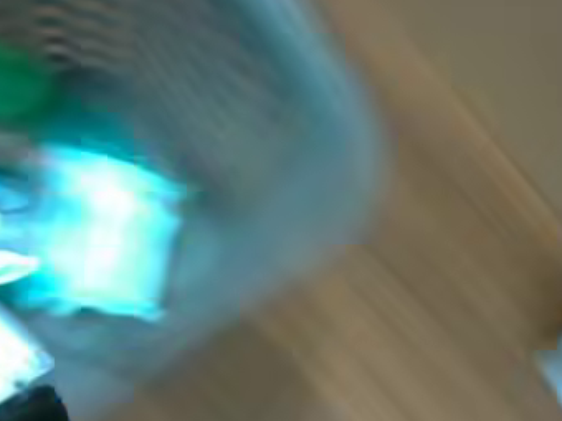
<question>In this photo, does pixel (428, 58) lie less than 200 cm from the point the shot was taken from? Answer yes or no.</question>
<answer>Yes</answer>
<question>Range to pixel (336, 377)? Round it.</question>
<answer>Roughly 52 cm</answer>
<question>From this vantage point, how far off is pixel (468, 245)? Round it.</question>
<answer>Roughly 61 cm</answer>
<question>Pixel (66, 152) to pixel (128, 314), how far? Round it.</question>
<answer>Roughly 16 cm</answer>
